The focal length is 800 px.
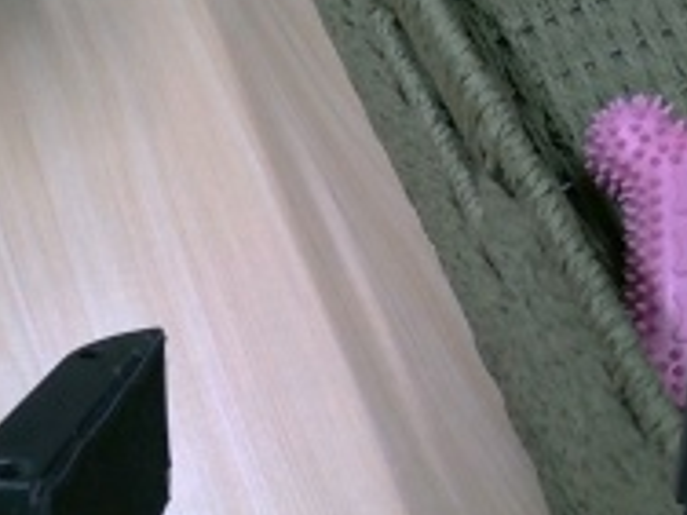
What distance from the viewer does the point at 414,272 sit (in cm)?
28.0

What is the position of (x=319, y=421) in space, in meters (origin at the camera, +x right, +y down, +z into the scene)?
(-0.008, 0.055, 0.262)

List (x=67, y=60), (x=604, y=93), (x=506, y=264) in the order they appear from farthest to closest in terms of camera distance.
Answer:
(x=67, y=60) → (x=604, y=93) → (x=506, y=264)

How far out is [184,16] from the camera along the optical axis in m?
0.35

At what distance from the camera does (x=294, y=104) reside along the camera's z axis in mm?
321

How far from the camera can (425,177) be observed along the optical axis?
252 mm

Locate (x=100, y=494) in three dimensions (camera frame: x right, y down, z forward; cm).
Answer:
(-2.4, 2.3, 7.7)

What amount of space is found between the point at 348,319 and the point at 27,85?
185 millimetres

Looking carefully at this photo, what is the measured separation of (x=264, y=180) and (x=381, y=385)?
9.5 centimetres

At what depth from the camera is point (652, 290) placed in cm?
23.0

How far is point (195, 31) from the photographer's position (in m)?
0.35

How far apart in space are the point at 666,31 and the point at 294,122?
0.14 metres

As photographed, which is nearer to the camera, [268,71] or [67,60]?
[268,71]

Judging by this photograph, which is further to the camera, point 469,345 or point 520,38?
point 520,38

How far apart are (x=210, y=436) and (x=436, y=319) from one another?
87 millimetres

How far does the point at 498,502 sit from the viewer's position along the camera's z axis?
24.0 centimetres

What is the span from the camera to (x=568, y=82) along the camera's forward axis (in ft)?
0.98
